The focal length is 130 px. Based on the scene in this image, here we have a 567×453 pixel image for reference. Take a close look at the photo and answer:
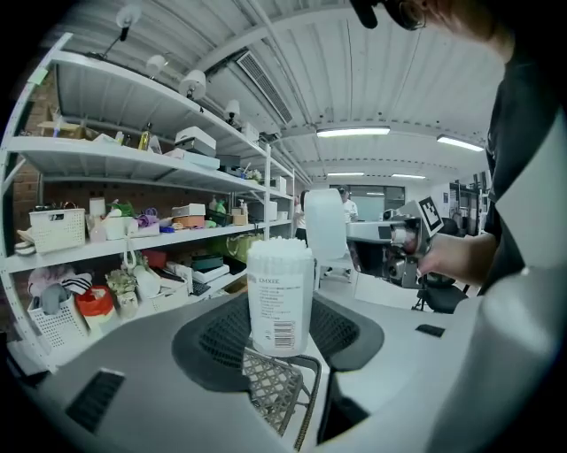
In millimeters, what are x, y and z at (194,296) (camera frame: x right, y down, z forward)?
(-538, 447, 698)

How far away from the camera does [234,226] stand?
104.8 cm

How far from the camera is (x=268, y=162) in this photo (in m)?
1.476

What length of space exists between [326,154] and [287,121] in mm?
2094

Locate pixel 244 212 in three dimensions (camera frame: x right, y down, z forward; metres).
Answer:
(-0.344, -0.125, 1.244)

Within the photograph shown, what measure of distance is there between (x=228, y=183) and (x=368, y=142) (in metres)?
3.221

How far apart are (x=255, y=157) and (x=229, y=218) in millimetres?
868

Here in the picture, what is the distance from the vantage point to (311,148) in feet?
10.113

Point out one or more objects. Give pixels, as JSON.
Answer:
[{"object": "lid", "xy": [327, 226]}]

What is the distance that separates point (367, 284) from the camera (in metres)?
1.863

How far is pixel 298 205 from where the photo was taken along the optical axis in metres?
2.572

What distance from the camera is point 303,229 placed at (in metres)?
2.316

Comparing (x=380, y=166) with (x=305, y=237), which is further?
(x=380, y=166)

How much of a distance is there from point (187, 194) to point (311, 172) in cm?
470.6

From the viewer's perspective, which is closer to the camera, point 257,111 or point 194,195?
point 194,195

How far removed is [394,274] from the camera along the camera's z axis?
0.541 feet

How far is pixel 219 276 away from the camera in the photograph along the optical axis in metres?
0.980

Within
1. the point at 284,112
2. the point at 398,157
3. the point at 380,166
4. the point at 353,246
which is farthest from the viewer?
the point at 380,166
